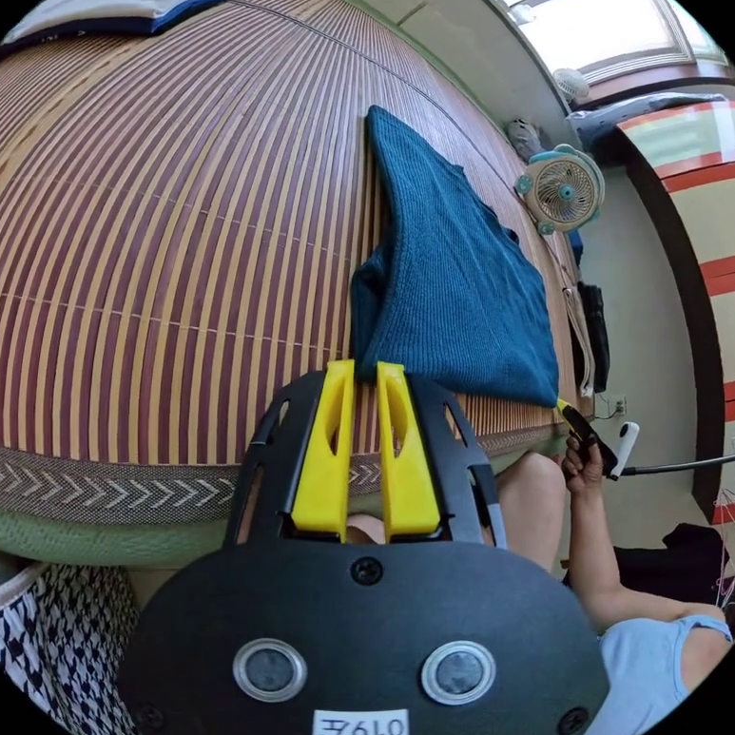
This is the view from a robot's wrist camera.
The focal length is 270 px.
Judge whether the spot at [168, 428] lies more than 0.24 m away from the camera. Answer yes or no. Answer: no
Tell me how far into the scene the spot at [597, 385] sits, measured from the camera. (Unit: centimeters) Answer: around 121.1 cm
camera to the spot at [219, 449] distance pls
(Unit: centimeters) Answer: around 18.0 cm
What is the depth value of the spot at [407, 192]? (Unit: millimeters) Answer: around 302 mm
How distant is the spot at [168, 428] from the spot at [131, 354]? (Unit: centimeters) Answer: around 6.0 cm
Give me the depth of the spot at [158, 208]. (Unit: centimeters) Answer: around 16.0 cm
